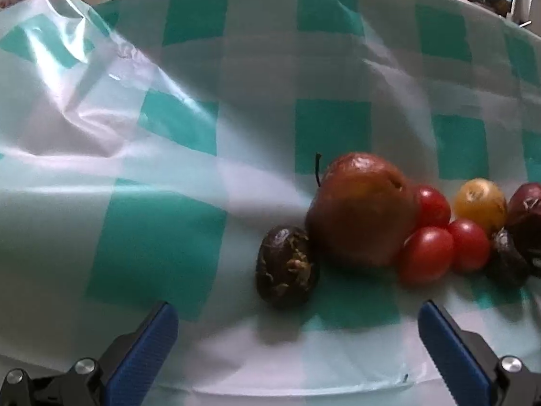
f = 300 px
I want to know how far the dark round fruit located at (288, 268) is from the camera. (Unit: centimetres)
~14.0 cm

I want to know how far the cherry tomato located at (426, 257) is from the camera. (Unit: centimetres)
~15.4 cm

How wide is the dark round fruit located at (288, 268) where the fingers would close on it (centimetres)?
~3.2 cm

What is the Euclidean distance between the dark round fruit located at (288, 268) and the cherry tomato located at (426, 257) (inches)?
~3.1 in

